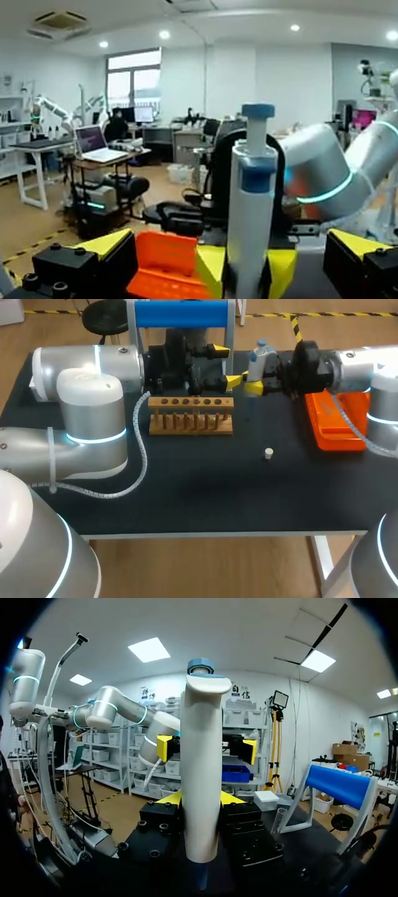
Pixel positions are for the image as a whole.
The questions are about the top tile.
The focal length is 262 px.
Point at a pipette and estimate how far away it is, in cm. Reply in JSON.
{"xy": [248, 212], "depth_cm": 13.3}
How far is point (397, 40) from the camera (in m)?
4.003
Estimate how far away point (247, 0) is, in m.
3.260
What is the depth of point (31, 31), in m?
3.199
